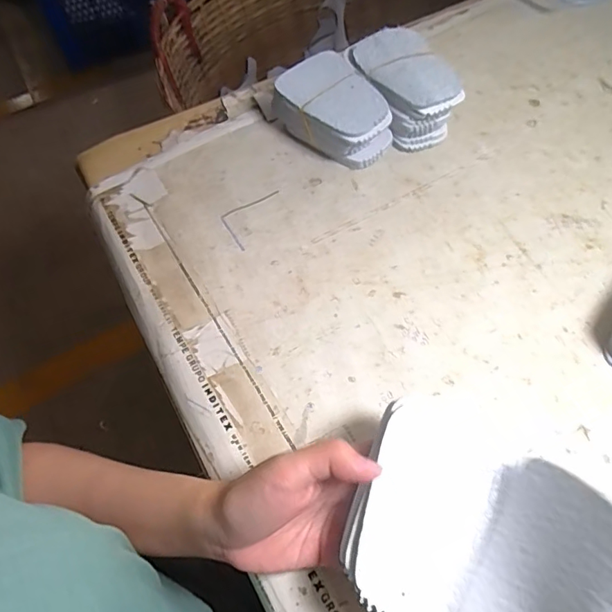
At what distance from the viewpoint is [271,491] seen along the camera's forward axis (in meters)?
0.24

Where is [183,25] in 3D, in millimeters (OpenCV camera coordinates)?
(-283, -645, 1095)

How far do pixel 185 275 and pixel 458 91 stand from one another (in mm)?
280

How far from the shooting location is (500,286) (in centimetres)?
37.6

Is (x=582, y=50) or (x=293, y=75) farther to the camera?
(x=582, y=50)

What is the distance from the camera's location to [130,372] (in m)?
1.30

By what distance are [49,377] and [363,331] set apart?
3.783 feet

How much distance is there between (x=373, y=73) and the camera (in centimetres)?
42.0

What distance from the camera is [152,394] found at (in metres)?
1.32

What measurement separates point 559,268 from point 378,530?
259 millimetres

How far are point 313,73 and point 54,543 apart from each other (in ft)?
1.33

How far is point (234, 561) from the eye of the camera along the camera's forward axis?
267 millimetres

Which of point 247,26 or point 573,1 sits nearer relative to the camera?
point 573,1

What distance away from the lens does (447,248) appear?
1.294ft

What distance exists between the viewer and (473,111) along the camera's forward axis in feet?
1.57

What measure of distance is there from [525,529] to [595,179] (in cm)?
34.0

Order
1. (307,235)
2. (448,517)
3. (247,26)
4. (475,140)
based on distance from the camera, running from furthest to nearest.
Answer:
1. (247,26)
2. (475,140)
3. (307,235)
4. (448,517)

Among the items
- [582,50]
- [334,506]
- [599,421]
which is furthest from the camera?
[582,50]

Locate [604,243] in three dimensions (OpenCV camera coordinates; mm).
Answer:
(244, -51, 390)

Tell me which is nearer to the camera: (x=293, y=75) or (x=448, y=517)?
(x=448, y=517)

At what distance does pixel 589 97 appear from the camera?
477mm

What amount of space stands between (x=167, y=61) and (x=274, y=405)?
953 mm

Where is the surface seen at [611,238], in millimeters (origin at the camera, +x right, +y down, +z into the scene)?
(252, -56, 392)
